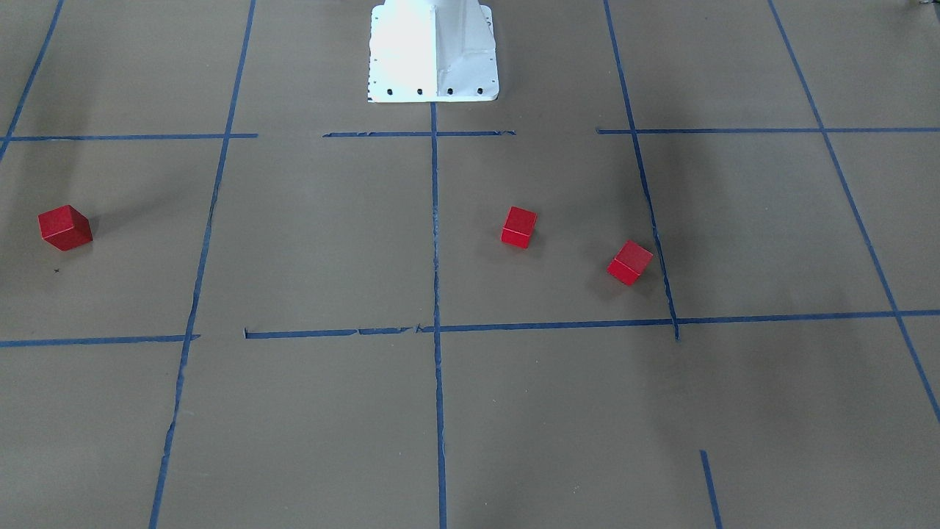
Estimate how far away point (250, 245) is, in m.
0.881
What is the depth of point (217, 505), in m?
0.717
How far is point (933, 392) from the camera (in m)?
0.824
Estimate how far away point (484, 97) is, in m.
1.029
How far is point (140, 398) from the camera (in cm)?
77.4
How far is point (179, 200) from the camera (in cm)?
91.5
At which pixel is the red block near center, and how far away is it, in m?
(518, 228), 0.862 m
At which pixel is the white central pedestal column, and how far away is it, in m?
(420, 50), 1.002 m
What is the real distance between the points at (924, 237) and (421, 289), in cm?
94.8
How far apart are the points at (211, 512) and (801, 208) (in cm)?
112.3
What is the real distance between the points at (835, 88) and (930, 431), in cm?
70.8
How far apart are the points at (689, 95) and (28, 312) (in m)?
1.275
